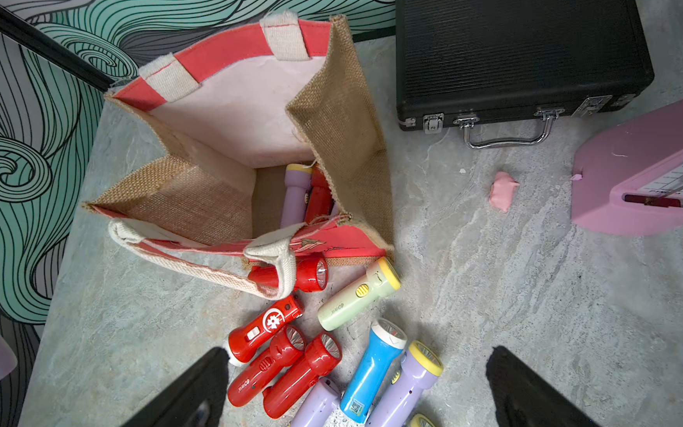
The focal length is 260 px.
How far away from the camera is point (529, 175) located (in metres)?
0.362

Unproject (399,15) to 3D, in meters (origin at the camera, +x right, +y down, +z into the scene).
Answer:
(0.093, -0.290, 0.408)

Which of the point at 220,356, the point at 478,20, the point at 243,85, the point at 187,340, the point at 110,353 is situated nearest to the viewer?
the point at 220,356

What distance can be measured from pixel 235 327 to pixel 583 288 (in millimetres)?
490

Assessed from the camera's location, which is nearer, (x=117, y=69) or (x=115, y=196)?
(x=115, y=196)

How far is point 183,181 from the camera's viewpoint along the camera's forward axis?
0.932 feet

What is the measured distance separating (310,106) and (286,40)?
0.223 ft

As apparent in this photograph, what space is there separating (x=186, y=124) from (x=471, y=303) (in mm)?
419

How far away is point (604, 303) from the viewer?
0.309m

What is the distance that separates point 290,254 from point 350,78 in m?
0.163

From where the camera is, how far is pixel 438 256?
1.214 feet

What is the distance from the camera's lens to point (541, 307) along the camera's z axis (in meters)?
0.325

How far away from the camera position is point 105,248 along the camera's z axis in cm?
53.3

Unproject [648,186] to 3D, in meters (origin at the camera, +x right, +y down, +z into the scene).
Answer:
(0.310, -0.026, 0.252)

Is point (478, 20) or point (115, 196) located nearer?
point (115, 196)

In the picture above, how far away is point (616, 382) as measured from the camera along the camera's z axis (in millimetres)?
290

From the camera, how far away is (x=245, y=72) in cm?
27.9

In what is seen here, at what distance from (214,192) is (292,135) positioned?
0.424ft

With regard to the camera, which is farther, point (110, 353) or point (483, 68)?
point (110, 353)

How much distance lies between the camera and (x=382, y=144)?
0.395 metres

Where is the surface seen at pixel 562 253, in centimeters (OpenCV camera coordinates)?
(28.9, 4.9, 33.1)

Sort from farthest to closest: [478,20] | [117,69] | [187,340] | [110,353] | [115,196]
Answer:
1. [117,69]
2. [110,353]
3. [187,340]
4. [478,20]
5. [115,196]

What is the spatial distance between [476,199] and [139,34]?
28.22 inches
